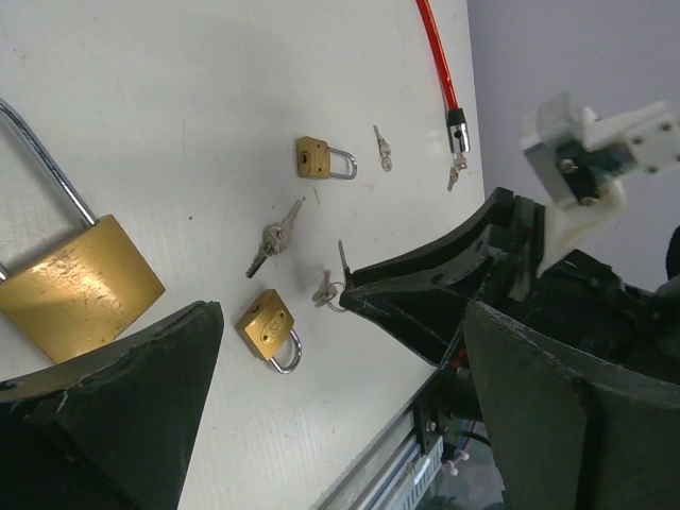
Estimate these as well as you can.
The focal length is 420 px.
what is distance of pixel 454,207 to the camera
0.599 m

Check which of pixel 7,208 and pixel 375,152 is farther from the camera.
pixel 375,152

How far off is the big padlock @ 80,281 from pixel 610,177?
0.223 m

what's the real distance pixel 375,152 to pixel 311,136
0.103 m

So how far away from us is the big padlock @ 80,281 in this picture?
0.172 m

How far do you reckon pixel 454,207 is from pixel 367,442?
0.354 m

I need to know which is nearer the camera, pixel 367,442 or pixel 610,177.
pixel 610,177

